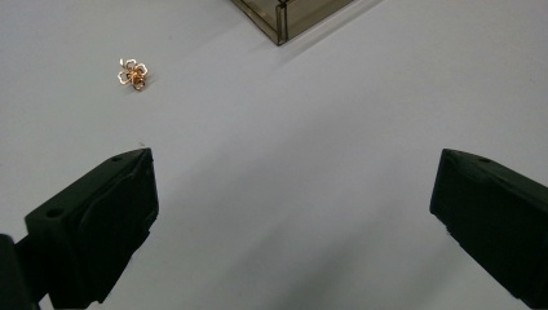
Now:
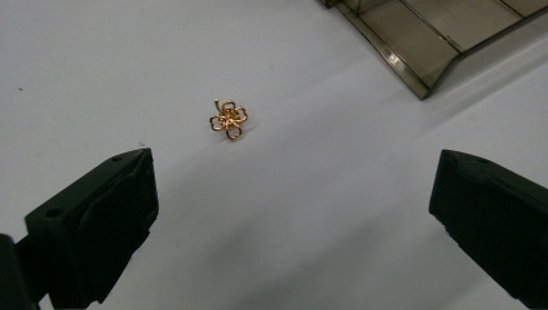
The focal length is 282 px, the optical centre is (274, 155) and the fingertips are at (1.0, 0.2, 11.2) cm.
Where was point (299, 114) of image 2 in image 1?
[189, 66]
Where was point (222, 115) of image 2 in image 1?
[128, 71]
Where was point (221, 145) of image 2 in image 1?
[131, 95]
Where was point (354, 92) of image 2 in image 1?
[230, 46]
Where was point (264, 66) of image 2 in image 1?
[163, 36]
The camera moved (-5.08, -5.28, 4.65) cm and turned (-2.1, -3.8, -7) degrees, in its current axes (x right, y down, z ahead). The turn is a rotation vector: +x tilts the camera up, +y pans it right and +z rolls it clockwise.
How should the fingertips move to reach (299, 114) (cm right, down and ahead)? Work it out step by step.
Match in image 1: (189, 66)
Lens distortion: small
With the camera's turn undone = (189, 66) rotated by (2.1, 3.8, 7) degrees = (220, 47)
Shift in x = 220 - 299 = -79 px
Pixels from centre = 220 - 274 = -54 px
Depth = (focal length × move right - pixels from centre × move ahead) / shift = (282 × (-5.08) - (-54) × 4.65) / (-79) = (-1432.56 - (-251.1)) / (-79) = -1181.46 / (-79) = 15.0 cm
Right of the camera = (x - centre x) × depth / focal length = (299 - 274) × 15.0 / 282 = 1.3 cm
Down from the camera = (y - centre y) × depth / focal length = (114 - 155) × 15.0 / 282 = -2.2 cm
From the fingertips = (right, down, depth) - fingertips = (1.3, -2.2, 15.0) - (1.0, 0.2, 11.2) = (0.3, -2.4, 3.8) cm
Between the fingers? no
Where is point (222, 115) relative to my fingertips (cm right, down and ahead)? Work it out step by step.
Match in image 1: (128, 71)
Lens distortion: small
With the camera's turn undone = (128, 71) rotated by (2.1, 3.8, 7) degrees = (161, 47)
Shift in y = 47 - 115 = -68 px
Pixels from centre = 47 - 155 = -108 px
Depth = (focal length × move down - pixels from centre × move ahead) / shift = (282 × (-5.28) - (-108) × 4.65) / (-68) = (-1488.96 - (-502.2)) / (-68) = -986.76 / (-68) = 14.5 cm
Right of the camera = (x - centre x) × depth / focal length = (222 - 274) × 14.5 / 282 = -2.7 cm
Down from the camera = (y - centre y) × depth / focal length = (115 - 155) × 14.5 / 282 = -2.1 cm
From the fingertips = (right, down, depth) - fingertips = (-2.7, -2.1, 14.5) - (1.0, 0.2, 11.2) = (-3.7, -2.3, 3.3) cm
Between the fingers? no
